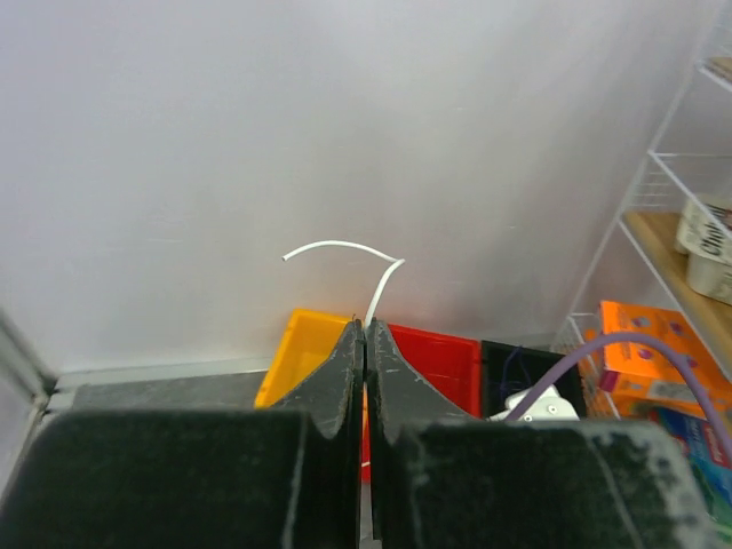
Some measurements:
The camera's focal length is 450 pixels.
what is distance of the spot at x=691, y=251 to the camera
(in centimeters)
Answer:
36.9 cm
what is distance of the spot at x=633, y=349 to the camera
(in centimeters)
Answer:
49.1 cm
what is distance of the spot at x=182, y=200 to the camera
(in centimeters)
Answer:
45.1 cm
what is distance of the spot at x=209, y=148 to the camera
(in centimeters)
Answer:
41.8 cm
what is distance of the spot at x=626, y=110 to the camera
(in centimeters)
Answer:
45.5 cm
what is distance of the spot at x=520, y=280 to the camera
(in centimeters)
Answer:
60.9 cm
